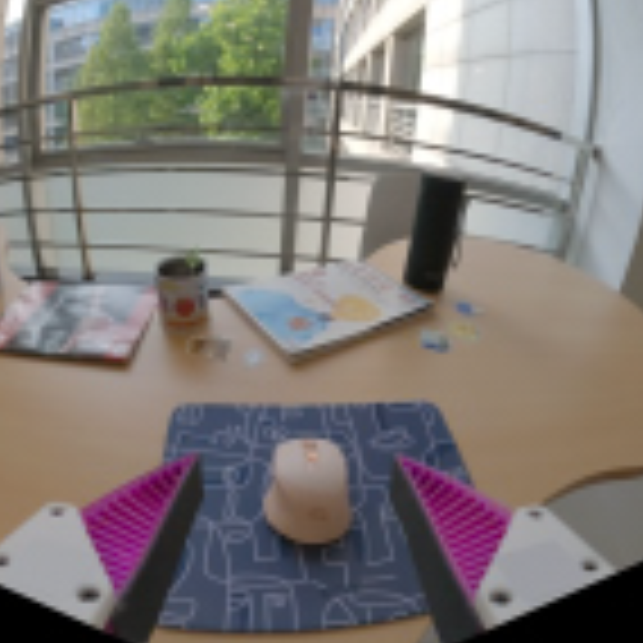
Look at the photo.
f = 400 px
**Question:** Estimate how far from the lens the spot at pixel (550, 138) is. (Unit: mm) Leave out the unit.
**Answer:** 1621

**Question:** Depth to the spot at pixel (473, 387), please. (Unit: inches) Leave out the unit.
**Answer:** 19.4

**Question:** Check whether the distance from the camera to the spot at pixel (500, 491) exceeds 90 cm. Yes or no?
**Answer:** no

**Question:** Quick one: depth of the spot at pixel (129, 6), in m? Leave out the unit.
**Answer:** 1.293

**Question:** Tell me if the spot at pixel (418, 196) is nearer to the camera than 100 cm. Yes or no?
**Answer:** yes

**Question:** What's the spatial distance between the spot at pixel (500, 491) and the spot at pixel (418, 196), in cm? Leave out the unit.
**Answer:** 49.8

